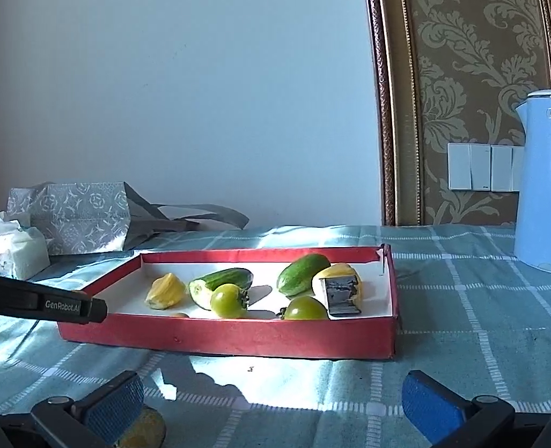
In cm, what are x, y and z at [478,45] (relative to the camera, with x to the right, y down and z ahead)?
(38.3, -35.5, 64.7)

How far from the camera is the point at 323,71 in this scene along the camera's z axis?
792 millimetres

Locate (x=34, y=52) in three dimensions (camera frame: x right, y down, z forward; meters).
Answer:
(-0.684, -0.521, 0.934)

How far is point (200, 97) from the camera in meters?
0.86

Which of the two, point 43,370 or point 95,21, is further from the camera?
point 95,21

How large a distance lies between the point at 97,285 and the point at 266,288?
0.622 feet

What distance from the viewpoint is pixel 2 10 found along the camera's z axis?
3.052ft

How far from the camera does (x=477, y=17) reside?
0.64 m

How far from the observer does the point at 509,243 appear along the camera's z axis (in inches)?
21.29

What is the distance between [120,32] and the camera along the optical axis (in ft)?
2.86

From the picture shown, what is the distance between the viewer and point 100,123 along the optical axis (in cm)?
93.1

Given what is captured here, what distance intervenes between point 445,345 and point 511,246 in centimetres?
32.8

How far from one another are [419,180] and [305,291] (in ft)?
1.37

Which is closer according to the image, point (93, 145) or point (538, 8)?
point (538, 8)

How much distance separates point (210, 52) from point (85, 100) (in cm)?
36.0

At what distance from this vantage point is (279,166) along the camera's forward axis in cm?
85.4

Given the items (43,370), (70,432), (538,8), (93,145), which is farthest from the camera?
(93,145)

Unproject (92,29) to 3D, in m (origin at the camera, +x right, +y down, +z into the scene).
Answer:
(-0.469, -0.524, 0.886)

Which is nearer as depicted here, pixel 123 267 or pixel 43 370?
pixel 43 370

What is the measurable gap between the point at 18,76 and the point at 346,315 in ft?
3.80

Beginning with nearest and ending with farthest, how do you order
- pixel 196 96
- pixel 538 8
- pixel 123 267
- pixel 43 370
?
pixel 43 370 < pixel 123 267 < pixel 538 8 < pixel 196 96

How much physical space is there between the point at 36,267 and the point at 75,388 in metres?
0.40

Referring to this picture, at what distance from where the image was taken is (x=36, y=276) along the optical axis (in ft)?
1.85
